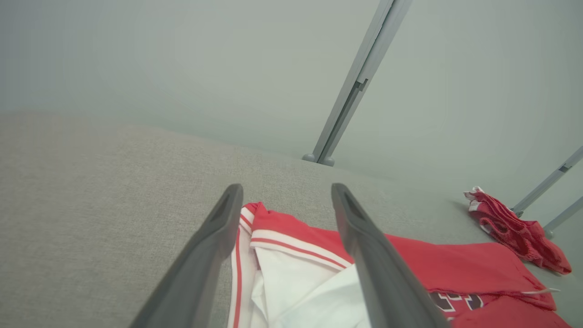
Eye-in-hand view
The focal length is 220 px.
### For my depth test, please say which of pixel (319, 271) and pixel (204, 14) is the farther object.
Pixel (204, 14).

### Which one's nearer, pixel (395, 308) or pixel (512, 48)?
Pixel (395, 308).

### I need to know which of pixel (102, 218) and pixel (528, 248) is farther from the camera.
Pixel (528, 248).

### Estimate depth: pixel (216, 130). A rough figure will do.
Around 62 cm.

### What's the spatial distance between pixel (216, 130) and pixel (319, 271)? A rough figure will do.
Around 53 cm.

